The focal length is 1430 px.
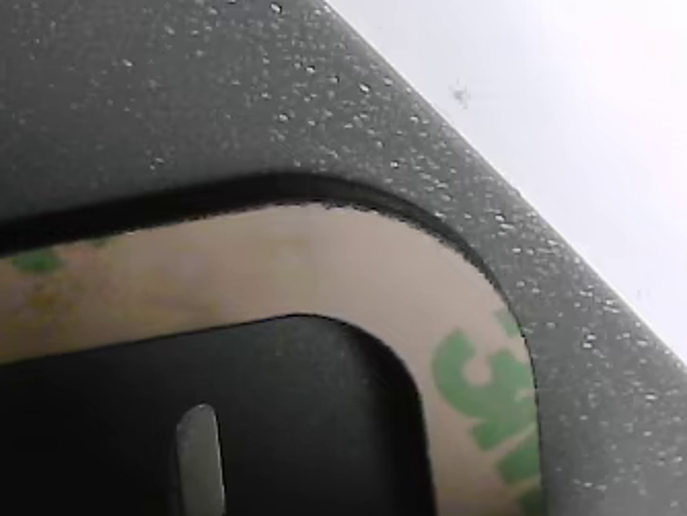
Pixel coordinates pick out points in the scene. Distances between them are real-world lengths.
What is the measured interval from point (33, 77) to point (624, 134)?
0.179ft

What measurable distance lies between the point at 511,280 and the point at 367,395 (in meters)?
0.017

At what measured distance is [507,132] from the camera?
0.129m

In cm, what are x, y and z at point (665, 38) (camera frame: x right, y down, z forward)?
(3.0, -2.1, 12.8)

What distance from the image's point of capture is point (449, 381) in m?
0.128

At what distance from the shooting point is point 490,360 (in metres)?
0.128

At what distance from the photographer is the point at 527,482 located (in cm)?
13.4

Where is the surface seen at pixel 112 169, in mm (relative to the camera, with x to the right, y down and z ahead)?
(-20, -8, 121)

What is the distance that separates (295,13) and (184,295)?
0.085 feet

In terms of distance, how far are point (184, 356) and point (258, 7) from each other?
3.2 cm

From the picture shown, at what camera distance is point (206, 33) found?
118 mm

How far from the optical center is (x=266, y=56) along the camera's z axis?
0.120 m

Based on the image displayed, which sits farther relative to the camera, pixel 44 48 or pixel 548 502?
pixel 548 502

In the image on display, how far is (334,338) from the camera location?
128mm

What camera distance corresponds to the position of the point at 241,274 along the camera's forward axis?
0.121 meters

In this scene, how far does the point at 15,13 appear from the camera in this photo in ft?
0.377

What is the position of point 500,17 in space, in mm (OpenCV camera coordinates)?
(14, -22, 125)

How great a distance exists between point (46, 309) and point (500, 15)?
0.156 ft

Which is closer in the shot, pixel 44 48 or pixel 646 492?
pixel 44 48
